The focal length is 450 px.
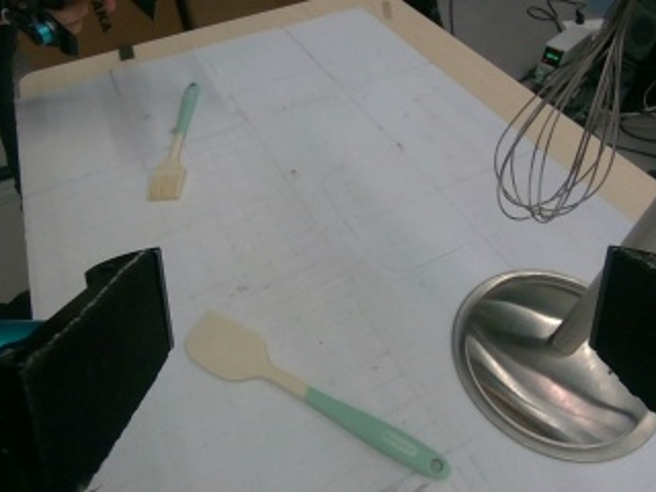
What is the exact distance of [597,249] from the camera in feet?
1.26

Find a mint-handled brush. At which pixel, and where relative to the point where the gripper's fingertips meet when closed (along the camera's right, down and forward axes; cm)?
(169, 181), offset (-17.0, -7.2, 33.9)

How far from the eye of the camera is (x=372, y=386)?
318 millimetres

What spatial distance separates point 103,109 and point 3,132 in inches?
5.02

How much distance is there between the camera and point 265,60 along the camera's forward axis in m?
0.60

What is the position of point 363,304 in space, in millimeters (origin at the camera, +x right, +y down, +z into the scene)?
(29, 47, 360)

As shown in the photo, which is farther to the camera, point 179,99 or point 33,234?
point 179,99

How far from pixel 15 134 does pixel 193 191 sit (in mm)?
279

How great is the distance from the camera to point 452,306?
14.01 inches

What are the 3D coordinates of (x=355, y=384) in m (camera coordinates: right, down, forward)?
(0.020, 0.099, 0.319)

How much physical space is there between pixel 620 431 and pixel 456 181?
0.823 ft

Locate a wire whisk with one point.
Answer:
(554, 154)

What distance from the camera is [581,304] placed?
278 mm

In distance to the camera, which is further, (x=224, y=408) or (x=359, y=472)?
(x=224, y=408)

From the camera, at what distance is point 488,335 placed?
1.099 ft

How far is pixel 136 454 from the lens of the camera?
29.6 cm

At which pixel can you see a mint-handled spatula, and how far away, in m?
(308, 396), 0.312 m

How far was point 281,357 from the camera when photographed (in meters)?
0.33

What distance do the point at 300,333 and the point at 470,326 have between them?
0.13 meters

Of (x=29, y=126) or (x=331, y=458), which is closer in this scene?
(x=331, y=458)
